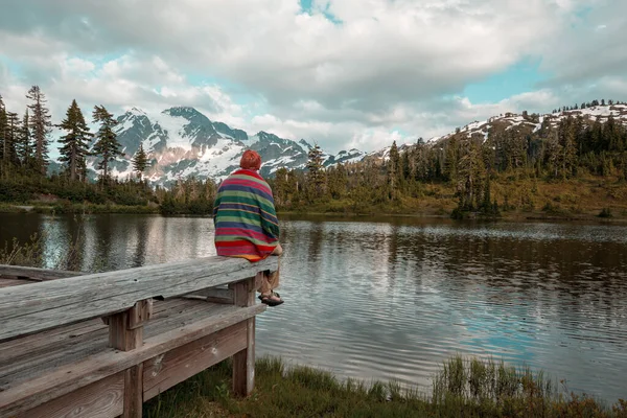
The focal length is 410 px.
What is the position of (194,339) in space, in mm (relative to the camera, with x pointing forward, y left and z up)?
(4867, 1408, -1544)

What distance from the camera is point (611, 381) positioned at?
957cm

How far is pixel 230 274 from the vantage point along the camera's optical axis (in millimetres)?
5449

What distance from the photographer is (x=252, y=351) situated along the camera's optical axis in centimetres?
639

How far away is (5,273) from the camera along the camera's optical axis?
7324mm

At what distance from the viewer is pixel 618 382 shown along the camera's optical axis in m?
9.52

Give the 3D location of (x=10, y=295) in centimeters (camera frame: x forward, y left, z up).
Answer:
(275, 203, -58)

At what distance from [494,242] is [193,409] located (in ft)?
136

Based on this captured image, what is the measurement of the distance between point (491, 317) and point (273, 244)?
1208 cm

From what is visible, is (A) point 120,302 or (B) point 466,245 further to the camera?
(B) point 466,245

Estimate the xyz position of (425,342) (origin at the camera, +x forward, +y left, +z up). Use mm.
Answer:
(12125, -3321, -3939)

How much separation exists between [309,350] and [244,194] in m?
6.42

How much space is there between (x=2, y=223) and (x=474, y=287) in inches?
1855

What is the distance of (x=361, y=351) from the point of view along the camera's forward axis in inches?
434

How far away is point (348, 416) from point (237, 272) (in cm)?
271

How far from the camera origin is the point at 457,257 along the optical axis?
31.1 m

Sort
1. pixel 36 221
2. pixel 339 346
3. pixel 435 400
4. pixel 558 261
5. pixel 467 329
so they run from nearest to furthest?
pixel 435 400
pixel 339 346
pixel 467 329
pixel 558 261
pixel 36 221

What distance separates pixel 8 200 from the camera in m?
71.2

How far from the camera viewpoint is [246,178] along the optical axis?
6.08 metres

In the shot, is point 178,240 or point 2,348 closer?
point 2,348

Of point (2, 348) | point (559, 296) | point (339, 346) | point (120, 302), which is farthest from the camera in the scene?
point (559, 296)

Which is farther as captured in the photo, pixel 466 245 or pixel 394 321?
pixel 466 245

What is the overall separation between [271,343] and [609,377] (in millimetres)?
8421
